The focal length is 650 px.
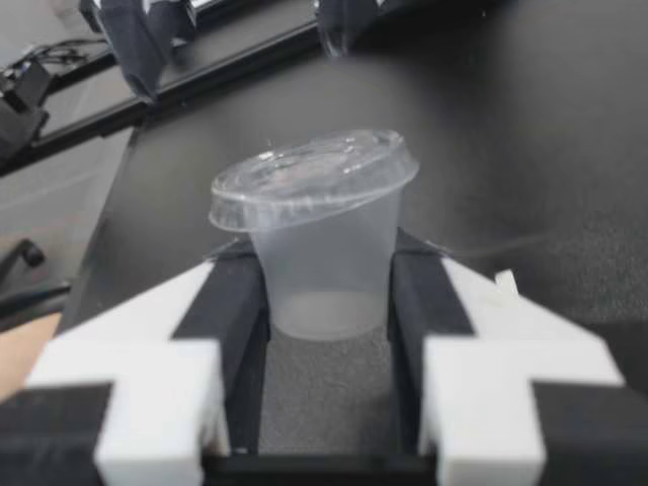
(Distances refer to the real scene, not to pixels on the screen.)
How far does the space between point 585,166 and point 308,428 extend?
21.2cm

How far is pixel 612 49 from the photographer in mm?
427

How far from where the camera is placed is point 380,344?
0.340 meters

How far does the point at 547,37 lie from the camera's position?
1.538 ft

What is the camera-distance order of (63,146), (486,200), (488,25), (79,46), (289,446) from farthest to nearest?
(79,46) → (63,146) → (488,25) → (486,200) → (289,446)

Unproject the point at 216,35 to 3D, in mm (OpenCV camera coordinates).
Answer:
(-125, -258, 770)

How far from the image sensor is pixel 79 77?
2.982ft

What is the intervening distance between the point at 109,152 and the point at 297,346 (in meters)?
0.462

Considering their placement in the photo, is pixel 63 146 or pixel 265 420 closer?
pixel 265 420

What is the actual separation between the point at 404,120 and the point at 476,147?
7.5cm

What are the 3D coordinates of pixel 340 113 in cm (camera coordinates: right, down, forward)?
(1.6, -11.2, 52.2)

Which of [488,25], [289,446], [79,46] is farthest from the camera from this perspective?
[79,46]

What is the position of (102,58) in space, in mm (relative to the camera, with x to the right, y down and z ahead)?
(-302, -269, 892)

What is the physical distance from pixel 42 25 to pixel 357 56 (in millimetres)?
3201

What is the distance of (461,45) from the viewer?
51.6cm

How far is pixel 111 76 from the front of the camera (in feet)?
2.811

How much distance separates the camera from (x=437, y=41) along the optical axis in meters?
0.538

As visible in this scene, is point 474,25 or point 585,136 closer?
point 585,136

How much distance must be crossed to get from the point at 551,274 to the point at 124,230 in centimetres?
35.8

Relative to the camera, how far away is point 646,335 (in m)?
0.281

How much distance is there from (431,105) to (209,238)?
19.1 centimetres

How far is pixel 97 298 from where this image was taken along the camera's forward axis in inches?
19.19
